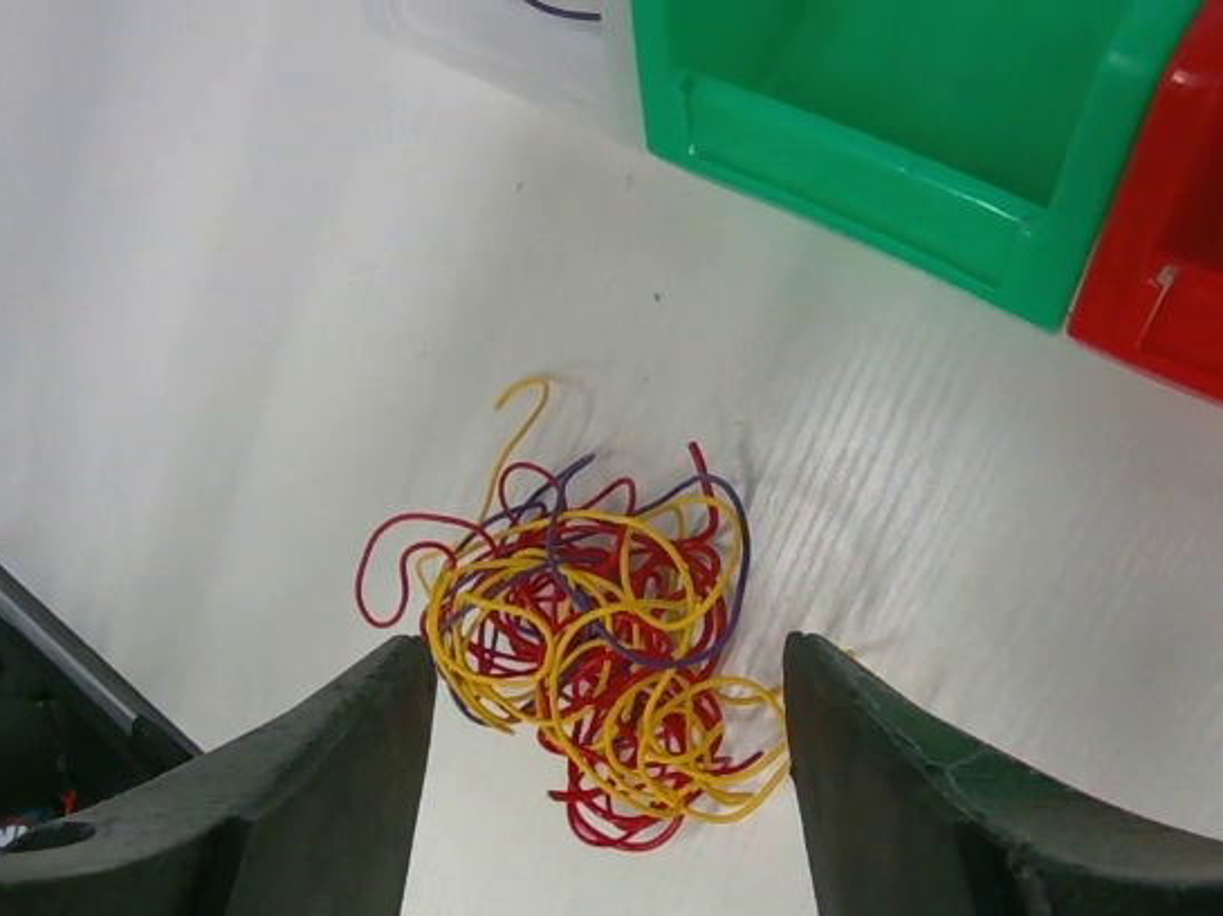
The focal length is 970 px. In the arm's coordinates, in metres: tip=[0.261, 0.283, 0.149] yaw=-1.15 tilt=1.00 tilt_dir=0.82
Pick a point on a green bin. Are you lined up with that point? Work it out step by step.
Green bin: at (923, 122)
Going straight down, the gripper lands at: (866, 602)
Gap right in the image ≈ 0.017 m
Gap up in the image ≈ 0.127 m
Image right, in the arm's axes = (cos(yaw), sin(yaw)) = (cos(-1.15), sin(-1.15)) = (0.408, -0.913)
Image up, in the arm's axes = (-sin(yaw), cos(yaw)) = (0.913, 0.408)
Move = gap right × image right + gap up × image up = 0.017 × (0.408, -0.913) + 0.127 × (0.913, 0.408) = (0.123, 0.036) m
Target = tip + move = (0.261, 0.283) + (0.123, 0.036) = (0.384, 0.319) m
Length of the move = √(0.123² + 0.036²) = 0.128 m
Lined up (within 0.02 m)? 0.128 ≥ 0.02, so no
